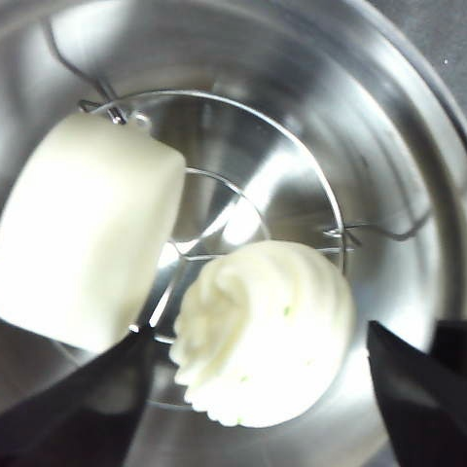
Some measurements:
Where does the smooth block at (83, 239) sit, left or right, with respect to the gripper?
left
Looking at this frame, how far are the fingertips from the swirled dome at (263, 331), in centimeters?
1
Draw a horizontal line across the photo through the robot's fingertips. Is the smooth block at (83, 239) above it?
yes
